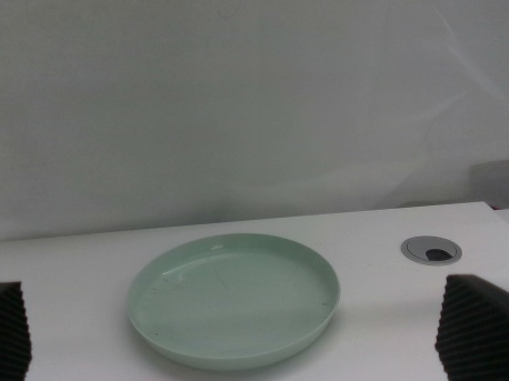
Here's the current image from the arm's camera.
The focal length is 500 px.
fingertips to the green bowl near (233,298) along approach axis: 0.287 m
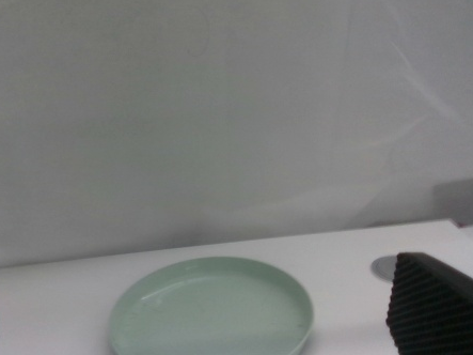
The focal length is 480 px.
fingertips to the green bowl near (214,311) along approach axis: 0.288 m
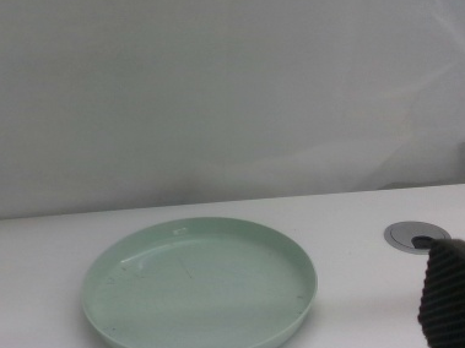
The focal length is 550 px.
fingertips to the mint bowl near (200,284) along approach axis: 0.286 m
